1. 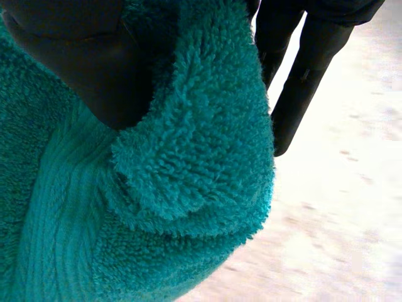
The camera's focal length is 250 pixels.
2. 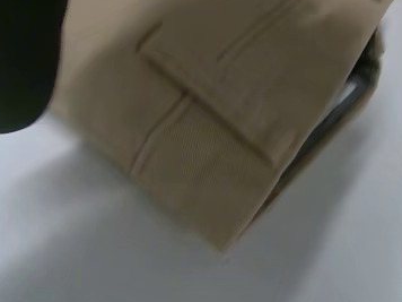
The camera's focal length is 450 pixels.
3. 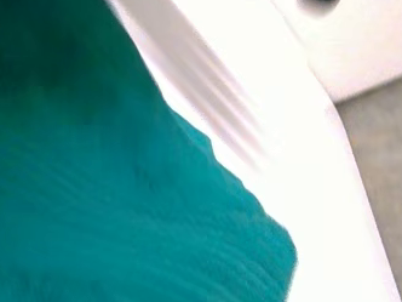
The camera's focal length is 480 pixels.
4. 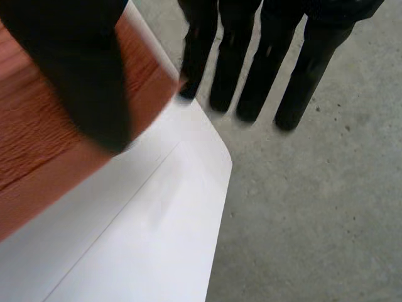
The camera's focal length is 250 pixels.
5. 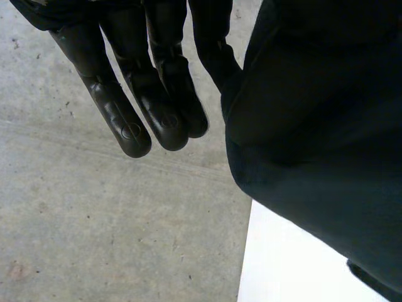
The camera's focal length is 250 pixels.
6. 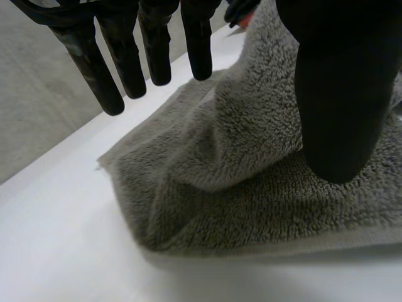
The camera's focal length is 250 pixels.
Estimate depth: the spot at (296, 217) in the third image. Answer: 427mm
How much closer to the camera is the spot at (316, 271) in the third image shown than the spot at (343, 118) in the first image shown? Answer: 240mm
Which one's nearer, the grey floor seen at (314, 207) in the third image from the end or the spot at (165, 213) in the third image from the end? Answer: the spot at (165, 213) in the third image from the end
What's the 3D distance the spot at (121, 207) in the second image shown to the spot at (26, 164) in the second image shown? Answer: 34mm
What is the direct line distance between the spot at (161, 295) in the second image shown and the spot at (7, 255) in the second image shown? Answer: 46mm
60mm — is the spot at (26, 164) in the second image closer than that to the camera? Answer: no
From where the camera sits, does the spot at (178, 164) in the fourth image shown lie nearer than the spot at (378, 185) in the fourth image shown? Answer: yes
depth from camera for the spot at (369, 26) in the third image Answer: 774mm
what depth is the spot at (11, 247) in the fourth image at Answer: 131mm
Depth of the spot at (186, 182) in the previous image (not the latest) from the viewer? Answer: 517mm
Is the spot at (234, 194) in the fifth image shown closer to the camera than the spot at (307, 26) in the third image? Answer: yes
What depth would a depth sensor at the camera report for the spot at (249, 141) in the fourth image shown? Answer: 568mm
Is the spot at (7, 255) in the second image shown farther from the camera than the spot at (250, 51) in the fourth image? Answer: no
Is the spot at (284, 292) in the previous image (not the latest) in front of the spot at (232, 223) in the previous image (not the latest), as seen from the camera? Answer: yes
